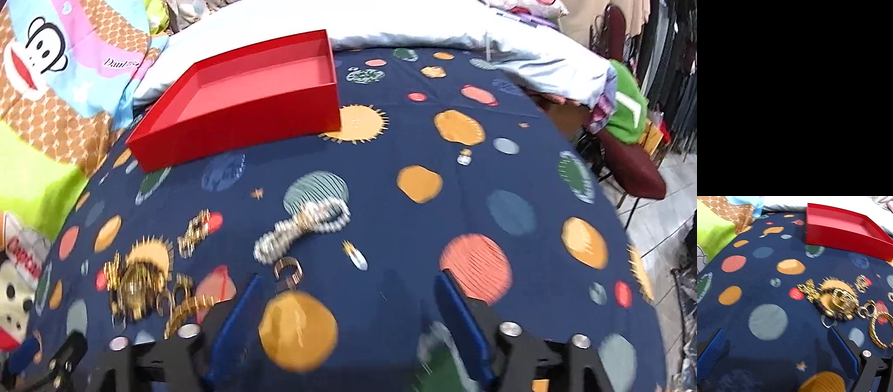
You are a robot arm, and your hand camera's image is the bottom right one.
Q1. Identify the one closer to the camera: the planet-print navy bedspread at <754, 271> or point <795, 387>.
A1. point <795, 387>

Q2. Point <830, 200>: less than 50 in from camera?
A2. Yes.

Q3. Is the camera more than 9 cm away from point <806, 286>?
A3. Yes.

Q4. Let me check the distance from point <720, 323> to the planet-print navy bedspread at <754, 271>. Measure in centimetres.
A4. 10.1

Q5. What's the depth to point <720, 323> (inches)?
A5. 5.5

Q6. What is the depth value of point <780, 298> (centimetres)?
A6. 17.3

